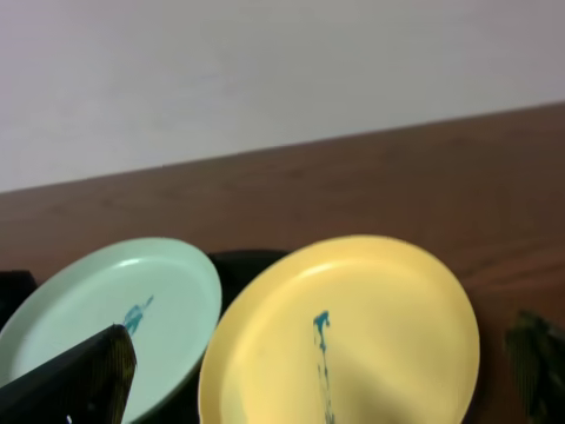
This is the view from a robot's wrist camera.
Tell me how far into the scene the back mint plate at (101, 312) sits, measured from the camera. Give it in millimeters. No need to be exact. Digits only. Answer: 344
